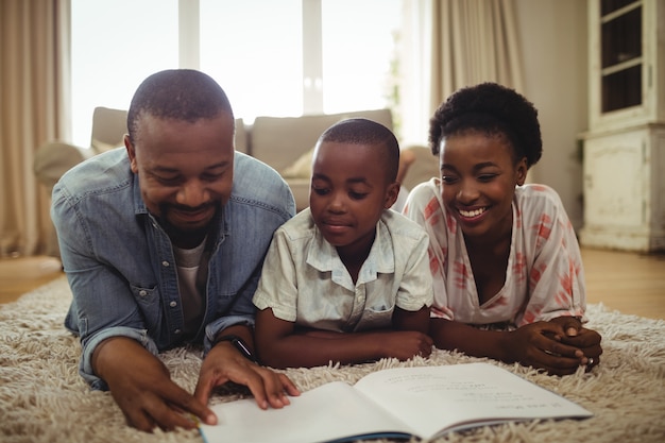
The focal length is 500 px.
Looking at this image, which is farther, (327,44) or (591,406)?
(327,44)

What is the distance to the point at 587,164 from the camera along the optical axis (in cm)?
378

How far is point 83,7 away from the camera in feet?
12.5

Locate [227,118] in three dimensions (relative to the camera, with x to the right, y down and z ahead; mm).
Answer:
(-183, -180, 877)

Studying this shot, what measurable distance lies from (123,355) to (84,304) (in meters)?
0.18

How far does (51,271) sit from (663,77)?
3.84 metres

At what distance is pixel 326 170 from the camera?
101cm

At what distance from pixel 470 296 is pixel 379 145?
457mm

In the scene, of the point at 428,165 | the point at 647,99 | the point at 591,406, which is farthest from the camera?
the point at 647,99

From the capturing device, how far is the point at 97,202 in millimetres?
943

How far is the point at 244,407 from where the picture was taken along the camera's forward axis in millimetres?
743

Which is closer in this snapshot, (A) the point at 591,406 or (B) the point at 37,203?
(A) the point at 591,406

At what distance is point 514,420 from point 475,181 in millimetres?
555

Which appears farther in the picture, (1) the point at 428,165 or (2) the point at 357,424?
(1) the point at 428,165

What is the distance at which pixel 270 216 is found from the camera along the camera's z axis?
3.59 ft

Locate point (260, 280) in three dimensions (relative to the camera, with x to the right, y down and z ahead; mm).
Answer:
(-149, 124, 1045)

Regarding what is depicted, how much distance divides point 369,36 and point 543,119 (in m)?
1.67

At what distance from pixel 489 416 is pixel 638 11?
367cm

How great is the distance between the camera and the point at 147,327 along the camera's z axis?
1049 mm

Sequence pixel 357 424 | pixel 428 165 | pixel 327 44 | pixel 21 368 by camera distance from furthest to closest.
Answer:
pixel 327 44 > pixel 428 165 > pixel 21 368 > pixel 357 424

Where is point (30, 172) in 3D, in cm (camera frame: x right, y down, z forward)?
(-215, -35, 357)

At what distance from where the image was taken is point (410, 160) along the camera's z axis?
2.29m

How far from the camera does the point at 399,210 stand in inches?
87.7
